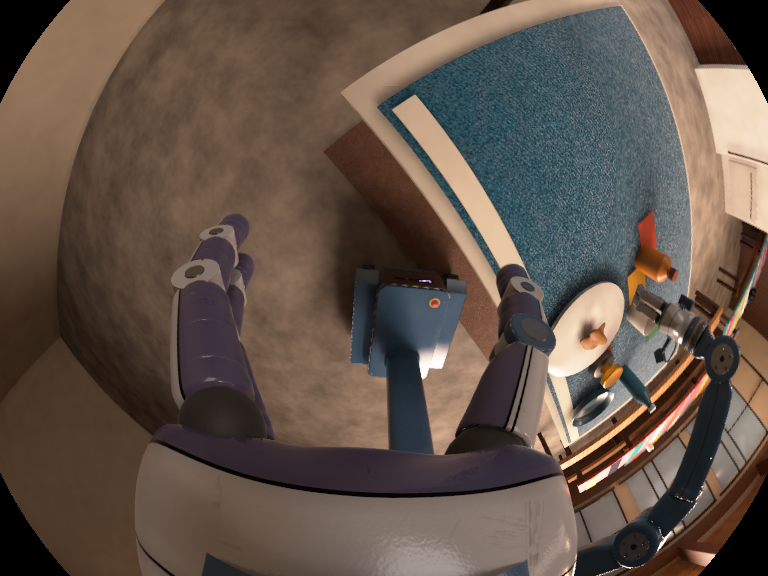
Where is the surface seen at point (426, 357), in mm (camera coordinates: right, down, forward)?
(215, 351, 1255)

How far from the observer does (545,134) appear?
36.4cm

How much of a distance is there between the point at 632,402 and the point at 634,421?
1.28 metres

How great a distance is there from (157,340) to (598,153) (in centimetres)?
275.7

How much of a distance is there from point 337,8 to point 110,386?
4805 millimetres

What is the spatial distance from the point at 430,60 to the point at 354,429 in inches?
91.81

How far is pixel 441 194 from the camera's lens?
0.43 meters

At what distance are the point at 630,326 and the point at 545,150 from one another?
70.7 cm

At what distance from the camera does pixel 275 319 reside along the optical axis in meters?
1.45

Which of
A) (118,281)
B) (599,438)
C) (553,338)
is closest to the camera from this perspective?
(553,338)

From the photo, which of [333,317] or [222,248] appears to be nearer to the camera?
[222,248]

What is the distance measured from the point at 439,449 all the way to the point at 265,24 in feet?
11.53

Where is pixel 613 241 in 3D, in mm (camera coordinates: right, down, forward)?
(581, -118, 460)

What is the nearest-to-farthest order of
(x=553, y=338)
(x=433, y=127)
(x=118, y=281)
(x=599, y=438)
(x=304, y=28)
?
(x=553, y=338)
(x=433, y=127)
(x=304, y=28)
(x=118, y=281)
(x=599, y=438)

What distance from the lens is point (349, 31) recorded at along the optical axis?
0.77 meters

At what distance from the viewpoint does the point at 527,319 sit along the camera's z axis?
0.08m

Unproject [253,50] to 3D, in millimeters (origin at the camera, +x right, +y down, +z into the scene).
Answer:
(-654, -1190, 770)

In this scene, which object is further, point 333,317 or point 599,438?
point 599,438

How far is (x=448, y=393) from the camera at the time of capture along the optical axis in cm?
178.2

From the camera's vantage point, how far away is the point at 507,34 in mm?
277

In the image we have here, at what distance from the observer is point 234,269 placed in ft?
0.36

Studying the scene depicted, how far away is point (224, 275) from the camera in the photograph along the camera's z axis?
77 millimetres
